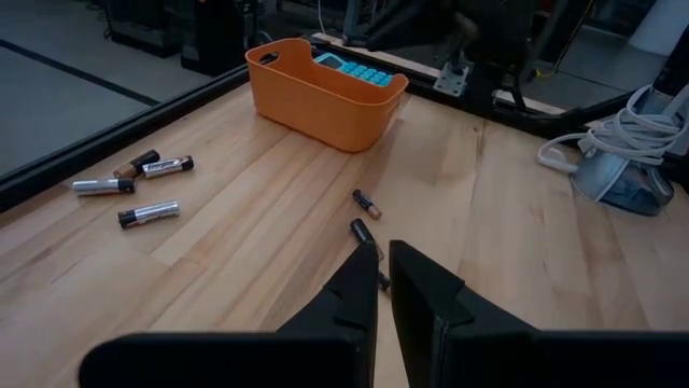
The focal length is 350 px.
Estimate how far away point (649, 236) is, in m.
0.44
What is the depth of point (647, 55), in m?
5.10
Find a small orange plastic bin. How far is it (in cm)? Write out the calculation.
Position in the image: (314, 98)
Opposite edges: (248, 68), (389, 119)
Size in the image = √((389 − 248)² + (119 − 68)²) = 150 px
Real size ≈ 19.5 cm
Distance from the camera = focal length × real size / size in the image = 350 × 19.5 / 150 = 45.5 cm
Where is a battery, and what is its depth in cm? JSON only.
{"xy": [135, 217], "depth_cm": 30.8}
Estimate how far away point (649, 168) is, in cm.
46.0
